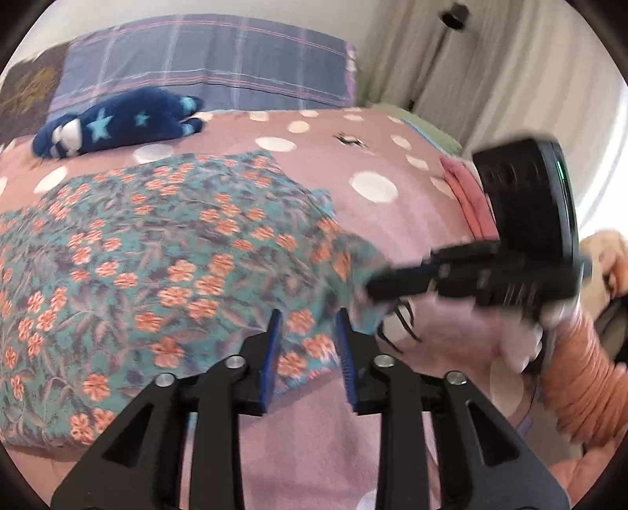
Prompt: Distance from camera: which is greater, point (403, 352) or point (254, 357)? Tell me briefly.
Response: Of point (403, 352) and point (254, 357), the more remote from the camera is point (403, 352).

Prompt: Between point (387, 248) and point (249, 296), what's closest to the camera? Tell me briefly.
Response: Looking at point (387, 248) and point (249, 296), the camera sits closer to point (249, 296).

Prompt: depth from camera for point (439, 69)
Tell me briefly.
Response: The distance between the lens and point (439, 69) is 82.8 centimetres.

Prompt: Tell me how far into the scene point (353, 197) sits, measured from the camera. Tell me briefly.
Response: Point (353, 197) is at a depth of 30.7 centimetres.

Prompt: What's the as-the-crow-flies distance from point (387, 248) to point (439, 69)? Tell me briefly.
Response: The Euclidean distance from point (387, 248) to point (439, 69) measures 124.2 centimetres.

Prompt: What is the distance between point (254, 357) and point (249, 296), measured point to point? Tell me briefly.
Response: Measured in 3D, the distance from point (254, 357) to point (249, 296) is 8.4 centimetres.

